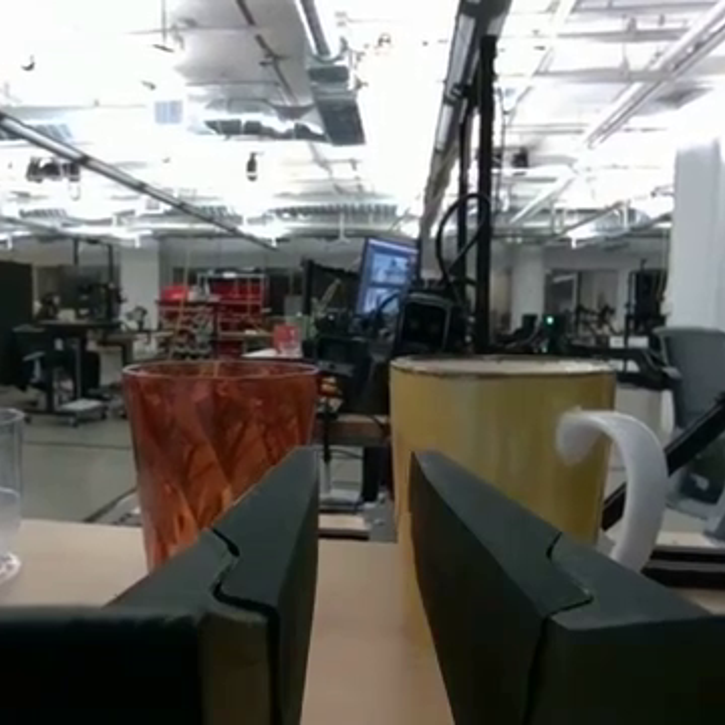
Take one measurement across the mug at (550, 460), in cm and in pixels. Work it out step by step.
True size ~ 10.3 cm
Opposite edges: (394, 450), (665, 468)
Size in the image = sqrt((665 - 394)**2 + (468 - 450)**2) = 272 px
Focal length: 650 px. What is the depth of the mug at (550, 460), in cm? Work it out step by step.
Depth = focal length * true size / size in the image = 650 * 10.3 / 272 = 24.6 cm
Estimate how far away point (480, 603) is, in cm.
7.2
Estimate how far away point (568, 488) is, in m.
0.24
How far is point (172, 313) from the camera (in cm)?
559.4
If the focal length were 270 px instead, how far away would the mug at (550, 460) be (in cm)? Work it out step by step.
Depth = focal length * true size / size in the image = 270 * 10.3 / 272 = 10.2 cm
